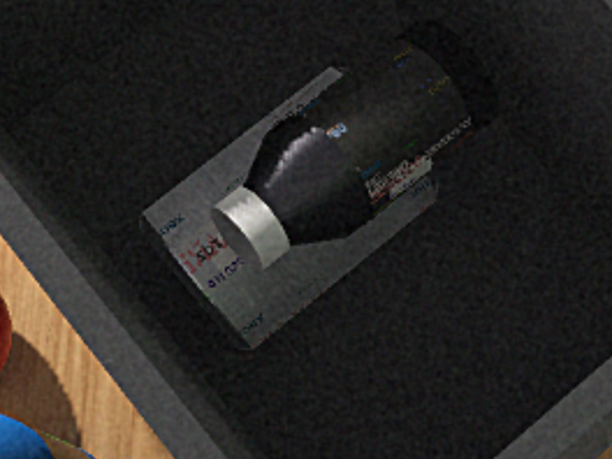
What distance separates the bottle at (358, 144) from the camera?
The depth is 21.5 in.
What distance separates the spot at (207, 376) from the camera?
The depth is 26.0 in.
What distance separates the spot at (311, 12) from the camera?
The depth is 27.6 in.
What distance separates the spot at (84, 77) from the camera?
The depth is 27.7 in.
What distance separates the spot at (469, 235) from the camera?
The depth is 26.1 in.
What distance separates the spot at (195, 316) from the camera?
The depth is 26.3 in.
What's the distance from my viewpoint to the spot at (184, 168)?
Its depth is about 27.1 in.
